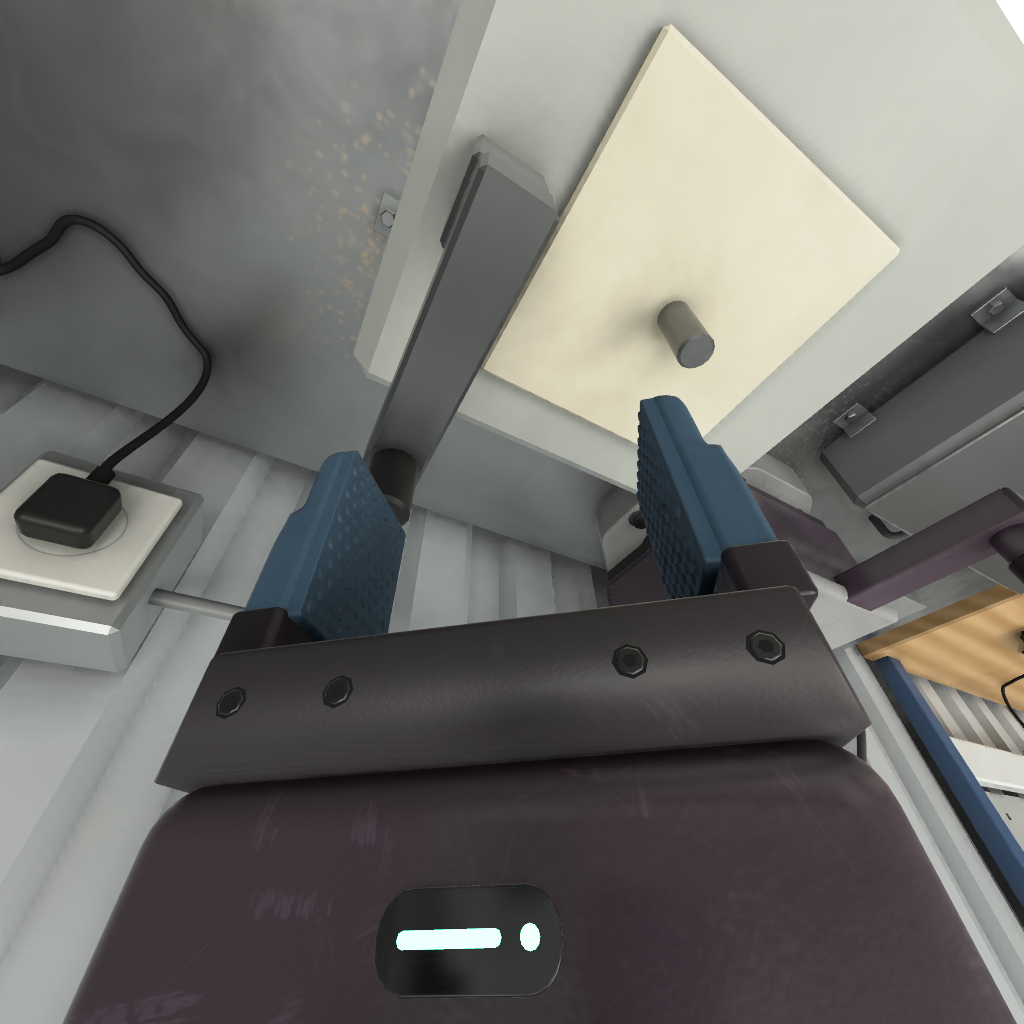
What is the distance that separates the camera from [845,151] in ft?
0.647

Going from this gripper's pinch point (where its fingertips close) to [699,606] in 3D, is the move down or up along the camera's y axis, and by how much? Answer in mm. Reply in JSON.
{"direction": "down", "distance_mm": 25}

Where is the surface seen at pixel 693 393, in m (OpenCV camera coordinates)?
(0.115, -0.075, 0.278)

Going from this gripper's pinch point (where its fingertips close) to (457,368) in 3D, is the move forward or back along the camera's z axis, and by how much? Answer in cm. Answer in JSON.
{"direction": "forward", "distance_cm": 5.3}

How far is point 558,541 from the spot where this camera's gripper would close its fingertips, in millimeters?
463

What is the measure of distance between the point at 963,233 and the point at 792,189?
0.338ft

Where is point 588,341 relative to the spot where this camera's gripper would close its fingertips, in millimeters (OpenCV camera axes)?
(45, -87, 121)

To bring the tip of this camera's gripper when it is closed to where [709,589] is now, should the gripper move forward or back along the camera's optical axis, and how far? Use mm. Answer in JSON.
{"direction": "back", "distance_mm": 47}

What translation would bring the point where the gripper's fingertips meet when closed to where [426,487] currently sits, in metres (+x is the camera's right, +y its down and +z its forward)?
(-0.098, -0.018, 0.378)

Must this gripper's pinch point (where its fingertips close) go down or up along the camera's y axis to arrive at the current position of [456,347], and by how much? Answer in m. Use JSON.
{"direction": "up", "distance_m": 0.056}

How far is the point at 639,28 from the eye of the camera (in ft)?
0.554

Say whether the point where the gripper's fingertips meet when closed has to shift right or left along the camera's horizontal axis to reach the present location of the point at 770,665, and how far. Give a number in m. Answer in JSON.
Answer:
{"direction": "right", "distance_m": 0.035}

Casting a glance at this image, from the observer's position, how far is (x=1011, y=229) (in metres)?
0.221

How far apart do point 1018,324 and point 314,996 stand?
569 mm

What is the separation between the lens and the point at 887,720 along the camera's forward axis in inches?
30.84

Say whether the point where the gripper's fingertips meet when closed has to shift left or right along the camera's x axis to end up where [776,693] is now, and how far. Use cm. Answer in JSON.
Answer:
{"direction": "right", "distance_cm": 3.4}

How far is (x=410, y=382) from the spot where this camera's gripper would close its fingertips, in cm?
8.4

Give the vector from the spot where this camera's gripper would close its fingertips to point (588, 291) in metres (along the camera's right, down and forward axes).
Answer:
(0.042, -0.106, 0.101)

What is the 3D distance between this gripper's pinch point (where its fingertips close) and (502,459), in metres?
0.353

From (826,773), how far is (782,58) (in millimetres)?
257
